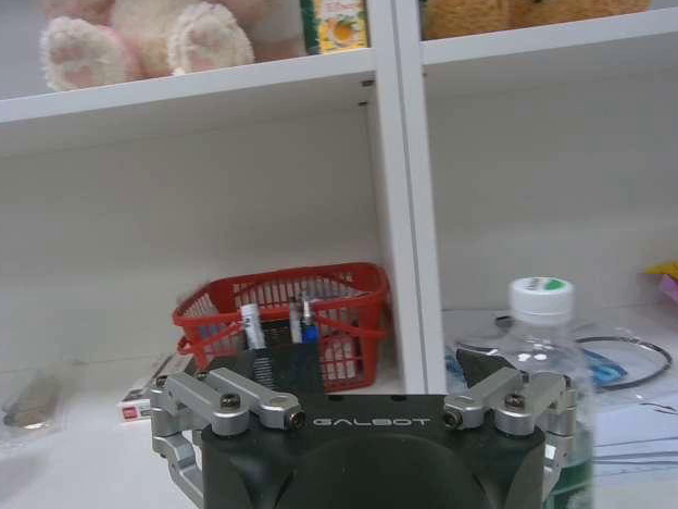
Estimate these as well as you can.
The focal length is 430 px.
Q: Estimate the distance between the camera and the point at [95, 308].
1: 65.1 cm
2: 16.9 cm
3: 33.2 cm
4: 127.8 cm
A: 1
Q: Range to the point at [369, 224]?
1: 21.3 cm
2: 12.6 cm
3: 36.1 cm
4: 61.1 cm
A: 4
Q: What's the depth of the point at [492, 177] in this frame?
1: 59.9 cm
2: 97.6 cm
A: 1
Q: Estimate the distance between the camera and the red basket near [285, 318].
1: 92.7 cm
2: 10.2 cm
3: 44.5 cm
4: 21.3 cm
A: 3
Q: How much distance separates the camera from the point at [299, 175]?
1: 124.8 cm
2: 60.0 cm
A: 2
